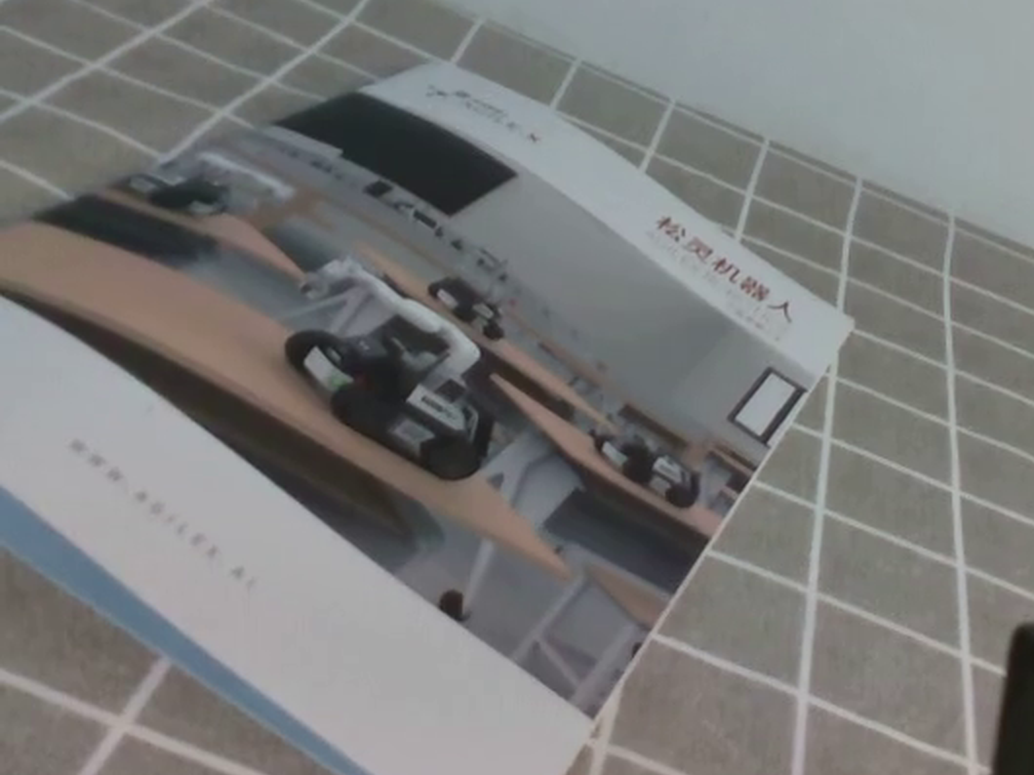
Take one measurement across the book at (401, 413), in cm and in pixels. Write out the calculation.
True size ≈ 20.8 cm
Edges: (84, 195), (673, 600)
Size in the image = √((673 − 84)² + (600 − 195)²) = 715 px
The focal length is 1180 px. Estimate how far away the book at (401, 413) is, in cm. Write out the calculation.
Distance from the camera = focal length × true size / size in the image = 1180 × 20.8 / 715 = 34.3 cm
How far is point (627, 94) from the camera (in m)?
0.555
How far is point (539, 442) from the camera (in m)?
0.340
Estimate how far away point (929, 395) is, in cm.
44.1
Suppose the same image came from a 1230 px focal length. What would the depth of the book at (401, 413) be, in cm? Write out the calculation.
Distance from the camera = focal length × true size / size in the image = 1230 × 20.8 / 715 = 35.8 cm
